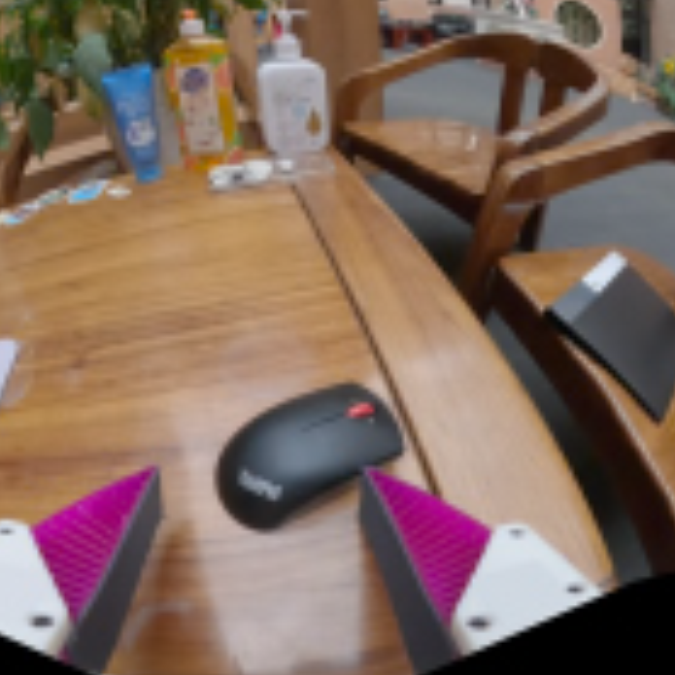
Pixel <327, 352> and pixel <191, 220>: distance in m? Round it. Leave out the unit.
0.23

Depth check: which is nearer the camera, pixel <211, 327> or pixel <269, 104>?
pixel <211, 327>

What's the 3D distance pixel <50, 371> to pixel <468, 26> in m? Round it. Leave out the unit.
7.55

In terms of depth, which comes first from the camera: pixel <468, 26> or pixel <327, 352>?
pixel <327, 352>

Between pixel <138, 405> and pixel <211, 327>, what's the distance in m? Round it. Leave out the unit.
0.08

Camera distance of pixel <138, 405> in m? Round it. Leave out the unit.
0.24

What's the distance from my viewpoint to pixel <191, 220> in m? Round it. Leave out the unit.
0.41

